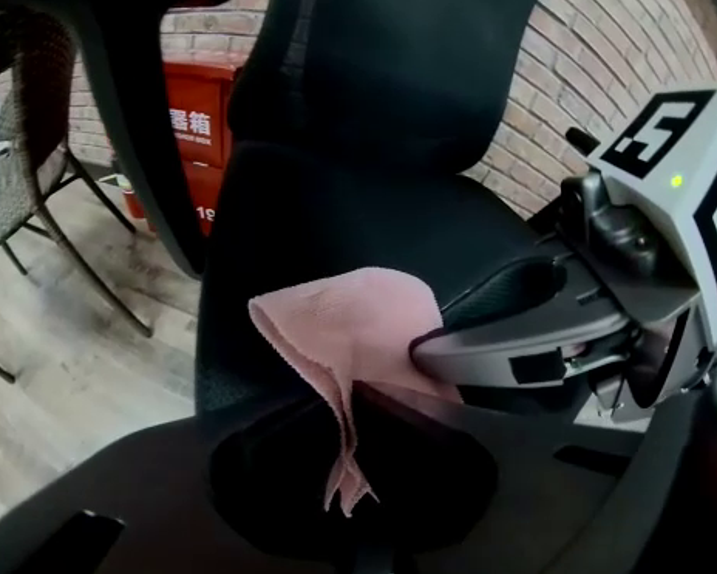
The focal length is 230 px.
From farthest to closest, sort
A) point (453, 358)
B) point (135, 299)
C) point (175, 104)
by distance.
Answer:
point (135, 299), point (175, 104), point (453, 358)

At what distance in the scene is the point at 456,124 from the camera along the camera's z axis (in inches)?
13.93

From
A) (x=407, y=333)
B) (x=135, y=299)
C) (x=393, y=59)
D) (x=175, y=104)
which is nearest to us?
(x=407, y=333)

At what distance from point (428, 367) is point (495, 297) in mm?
63

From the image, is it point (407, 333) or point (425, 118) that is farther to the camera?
point (425, 118)

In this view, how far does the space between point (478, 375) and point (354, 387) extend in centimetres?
5.8

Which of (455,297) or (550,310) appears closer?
(550,310)

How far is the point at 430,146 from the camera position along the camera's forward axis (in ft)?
1.277

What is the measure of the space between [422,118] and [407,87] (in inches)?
2.48

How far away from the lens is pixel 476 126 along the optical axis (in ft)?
1.179

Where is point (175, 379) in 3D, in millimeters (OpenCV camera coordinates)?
(-432, 233, 449)

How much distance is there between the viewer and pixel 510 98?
40.9cm

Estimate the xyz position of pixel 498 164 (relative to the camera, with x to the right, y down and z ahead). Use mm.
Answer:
(392, -328, 544)

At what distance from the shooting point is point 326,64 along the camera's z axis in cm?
22.6

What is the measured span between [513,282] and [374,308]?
0.297 feet

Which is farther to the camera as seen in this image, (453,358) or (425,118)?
(425,118)

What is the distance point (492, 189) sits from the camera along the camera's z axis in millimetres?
604

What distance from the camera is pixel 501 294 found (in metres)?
0.138

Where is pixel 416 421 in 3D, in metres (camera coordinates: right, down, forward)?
(0.019, 0.044, 0.071)

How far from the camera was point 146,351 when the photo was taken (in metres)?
0.449

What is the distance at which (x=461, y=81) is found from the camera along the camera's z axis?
0.957 feet

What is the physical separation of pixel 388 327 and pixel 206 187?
1.877 feet

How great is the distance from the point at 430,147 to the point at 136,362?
2.720 ft
